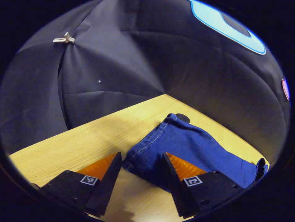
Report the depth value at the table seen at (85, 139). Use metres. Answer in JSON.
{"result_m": 0.192}
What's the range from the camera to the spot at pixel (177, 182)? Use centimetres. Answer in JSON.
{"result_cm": 7.1}
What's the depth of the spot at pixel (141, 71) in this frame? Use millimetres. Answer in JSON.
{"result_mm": 384}
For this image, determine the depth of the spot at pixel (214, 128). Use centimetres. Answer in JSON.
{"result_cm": 31.3}
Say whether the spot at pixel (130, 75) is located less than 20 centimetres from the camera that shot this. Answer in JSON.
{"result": false}
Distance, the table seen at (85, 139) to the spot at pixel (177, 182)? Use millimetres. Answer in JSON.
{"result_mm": 216}
